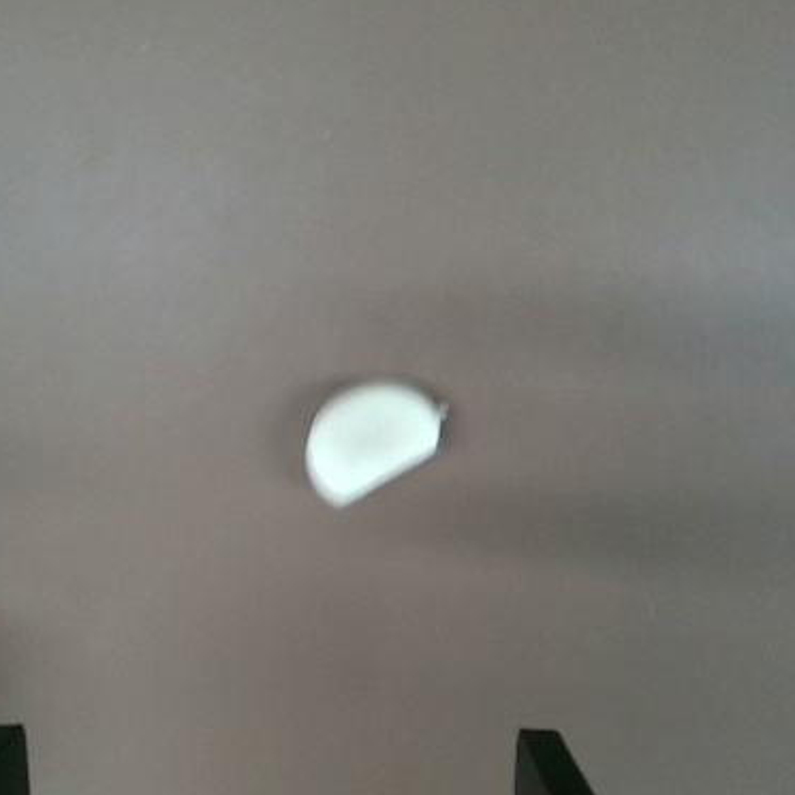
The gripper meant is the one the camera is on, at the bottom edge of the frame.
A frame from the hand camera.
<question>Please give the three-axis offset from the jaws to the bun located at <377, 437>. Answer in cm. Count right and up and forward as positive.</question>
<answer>[3.5, 5.6, 22.2]</answer>
